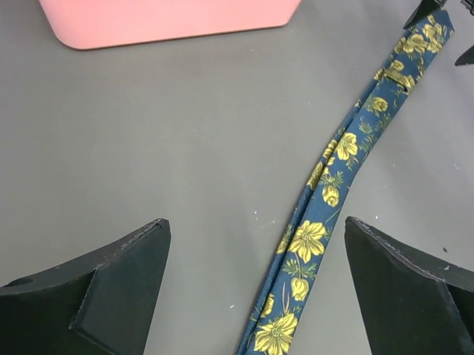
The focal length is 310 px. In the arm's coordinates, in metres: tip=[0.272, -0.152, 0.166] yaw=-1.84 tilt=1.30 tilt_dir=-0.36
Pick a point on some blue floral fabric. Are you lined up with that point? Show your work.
Blue floral fabric: pixel (267, 339)
Spot straight below the gripper: (208, 269)
Error right in the picture ≈ 0.053 m
Error up in the picture ≈ -0.059 m
Picture right, in the arm's axes = (cos(yaw), sin(yaw)) = (cos(-1.84), sin(-1.84)) = (-0.266, -0.964)
Picture up, in the arm's axes = (-sin(yaw), cos(yaw)) = (0.964, -0.266)
Move = error right · picture right + error up · picture up = 0.053 · (-0.266, -0.964) + (-0.059) · (0.964, -0.266) = (-0.071, -0.035) m
Target = tip + move = (0.272, -0.152) + (-0.071, -0.035) = (0.201, -0.187) m
Length of the move = √((-0.071)² + (-0.035)²) = 0.079 m
Lined up (within 0.02 m)? 0.079 ≥ 0.02, so no
